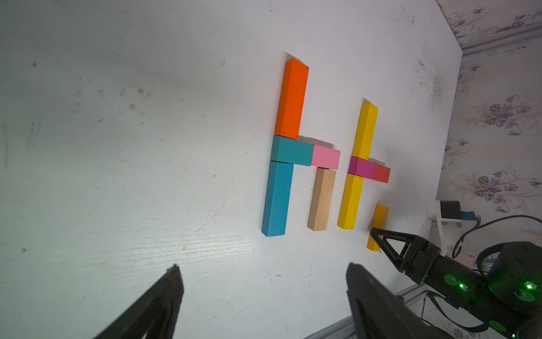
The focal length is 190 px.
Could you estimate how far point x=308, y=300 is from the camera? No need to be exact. About 31 centimeters
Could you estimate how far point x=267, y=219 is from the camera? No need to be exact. About 24 centimeters
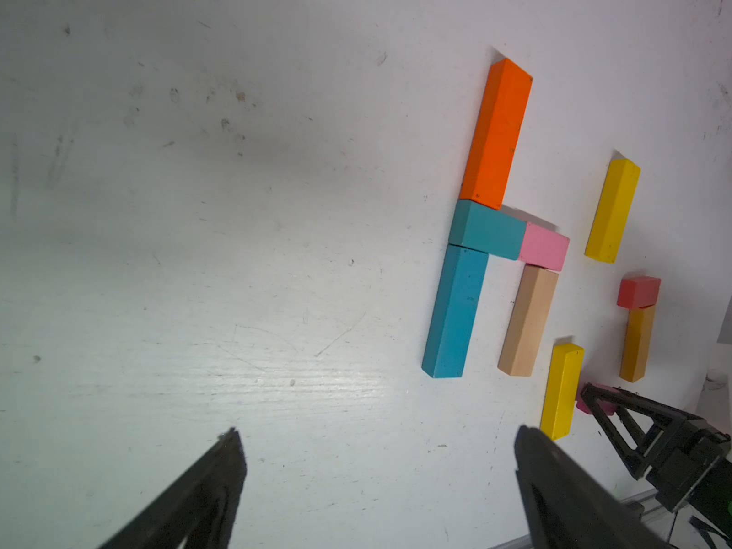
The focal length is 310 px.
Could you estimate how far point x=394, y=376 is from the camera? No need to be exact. About 22 centimeters
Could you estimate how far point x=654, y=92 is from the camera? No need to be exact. About 29 centimeters
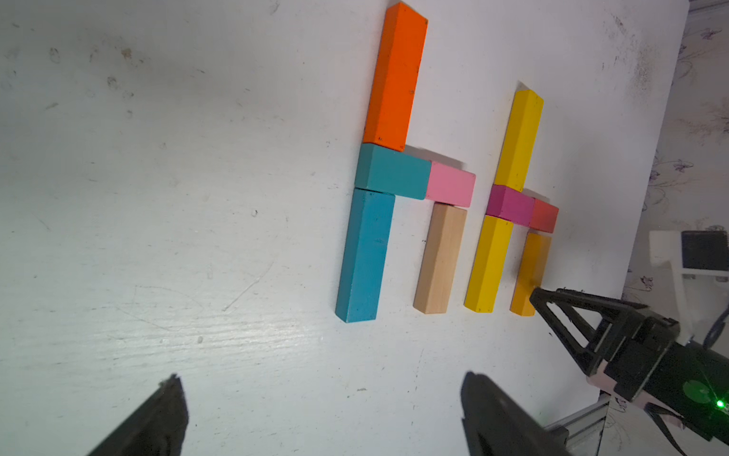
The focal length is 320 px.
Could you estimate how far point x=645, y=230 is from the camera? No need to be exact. About 69 centimeters
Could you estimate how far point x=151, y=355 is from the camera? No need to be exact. About 17 centimeters
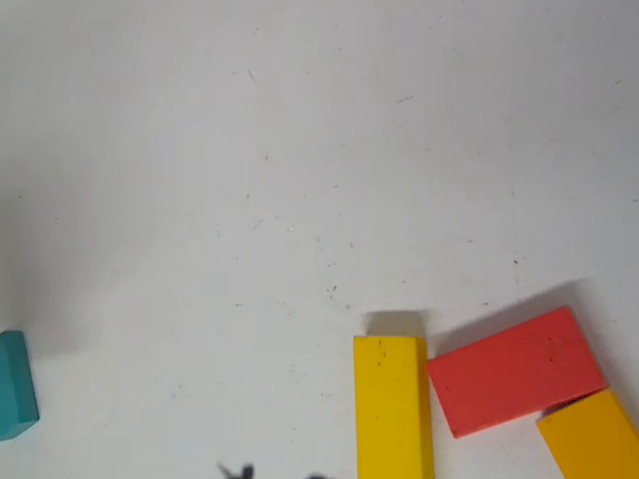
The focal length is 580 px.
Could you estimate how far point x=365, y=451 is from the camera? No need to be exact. About 26 centimeters
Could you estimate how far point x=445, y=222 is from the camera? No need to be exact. About 27 centimeters
